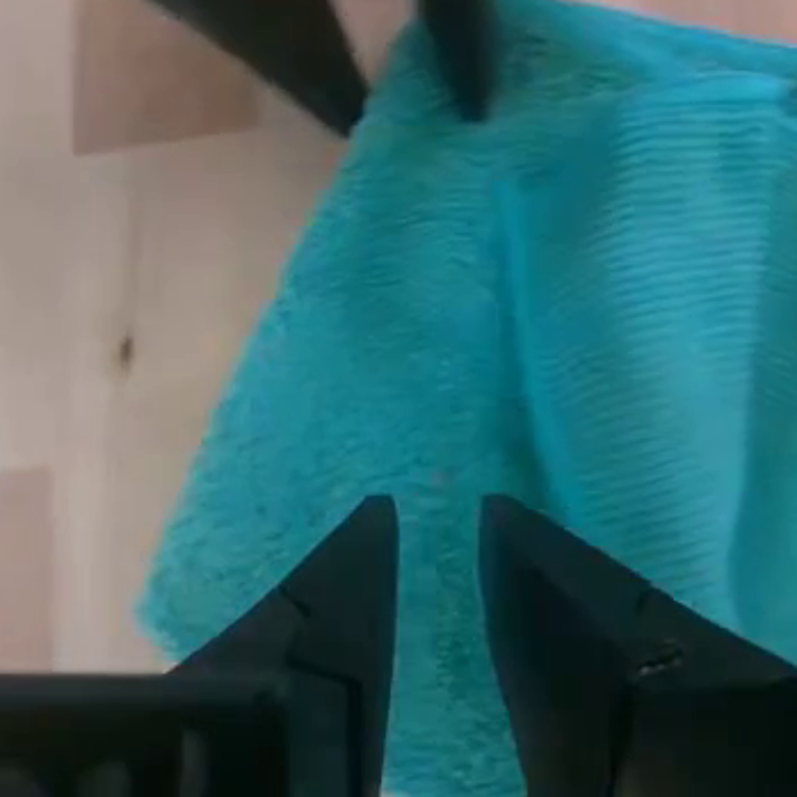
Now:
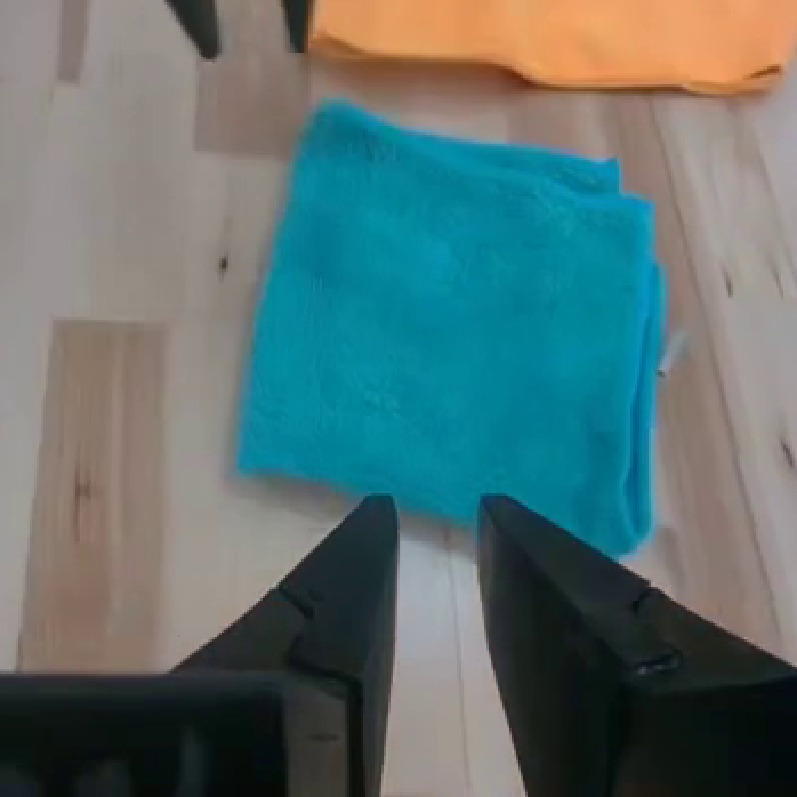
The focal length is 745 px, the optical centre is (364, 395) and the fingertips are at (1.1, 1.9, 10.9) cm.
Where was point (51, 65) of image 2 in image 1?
out of view
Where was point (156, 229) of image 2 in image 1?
[30, 306]
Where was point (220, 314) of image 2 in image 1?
[125, 432]
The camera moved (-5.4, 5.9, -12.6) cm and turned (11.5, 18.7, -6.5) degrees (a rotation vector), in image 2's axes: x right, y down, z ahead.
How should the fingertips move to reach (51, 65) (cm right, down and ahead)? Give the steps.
Same point in image 1: out of view, so can't triangulate
Depth ≈ 28.1 cm
Right of the camera ≈ -11.9 cm
Down from the camera ≈ -12.6 cm
Offset = (right, down, depth) - fingertips = (-11.9, -12.6, 28.1) - (1.1, 1.9, 10.9) = (-13.0, -14.5, 17.2) cm
Between the fingers? no
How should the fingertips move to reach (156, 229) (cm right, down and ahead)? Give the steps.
Same point in image 1: (30, 306)
Lens distortion: small
With the camera's turn undone = (30, 306) rotated by (-11.5, -18.7, 6.5) degrees = (-313, 392)
Shift in x = -313 - 156 = -469 px
Pixels from centre = -313 - 364 = -677 px
Depth = (focal length * move right - pixels from centre * move ahead) / shift = (745 * (-5.4) - (-677) * (-12.6)) / (-469) = (-4023 - 8530.2) / (-469) = -12553.2 / (-469) = 26.8 cm
Right of the camera = (x - centre x) * depth / focal length = (156 - 364) * 26.8 / 745 = -7.5 cm
Down from the camera = (y - centre y) * depth / focal length = (229 - 395) * 26.8 / 745 = -6.0 cm
Offset = (right, down, depth) - fingertips = (-7.5, -6.0, 26.8) - (1.1, 1.9, 10.9) = (-8.6, -7.9, 15.9) cm
Between the fingers? no
